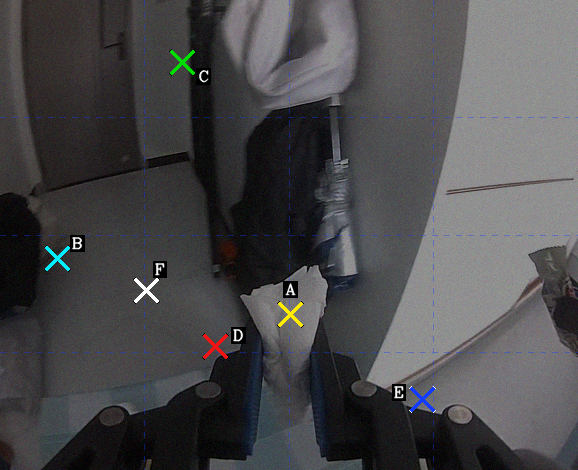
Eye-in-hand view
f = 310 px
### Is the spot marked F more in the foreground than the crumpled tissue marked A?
No.

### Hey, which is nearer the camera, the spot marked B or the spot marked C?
The spot marked B.

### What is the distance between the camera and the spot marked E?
Approx. 81.3 centimetres.

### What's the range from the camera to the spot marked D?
Approx. 96.0 centimetres.

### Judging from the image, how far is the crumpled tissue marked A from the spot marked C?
Approx. 238.7 centimetres.

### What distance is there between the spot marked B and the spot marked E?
Approx. 167.9 centimetres.

